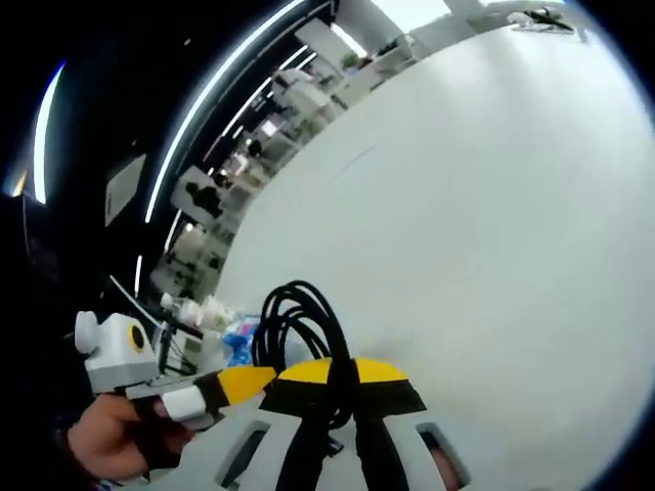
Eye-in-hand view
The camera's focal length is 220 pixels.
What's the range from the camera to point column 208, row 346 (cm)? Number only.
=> 50.0
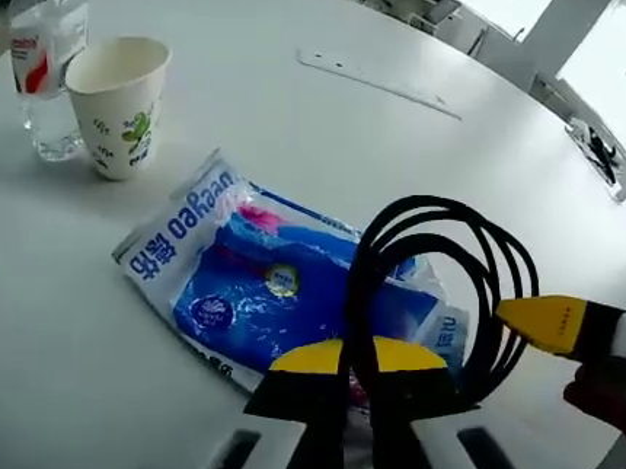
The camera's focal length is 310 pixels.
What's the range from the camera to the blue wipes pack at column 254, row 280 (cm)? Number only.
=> 16.3
